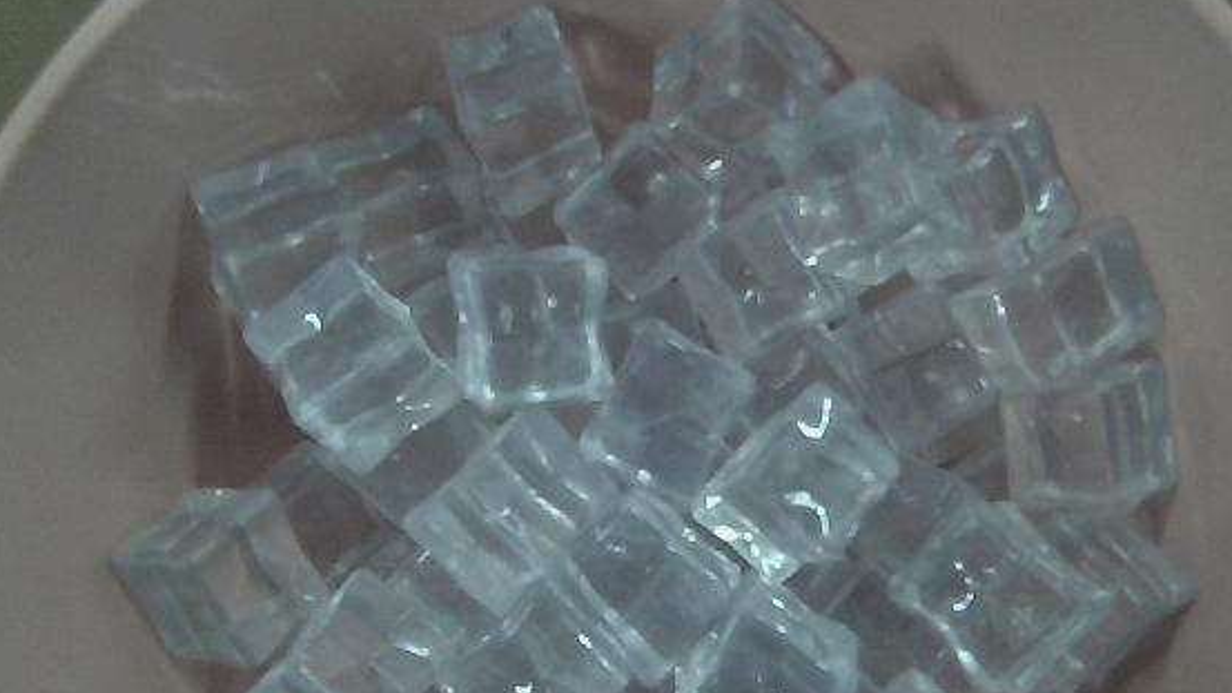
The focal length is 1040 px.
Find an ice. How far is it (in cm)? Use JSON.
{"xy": [221, 576], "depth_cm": 16.4}
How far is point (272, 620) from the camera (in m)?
0.167
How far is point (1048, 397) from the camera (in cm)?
16.7
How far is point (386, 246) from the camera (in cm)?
16.5
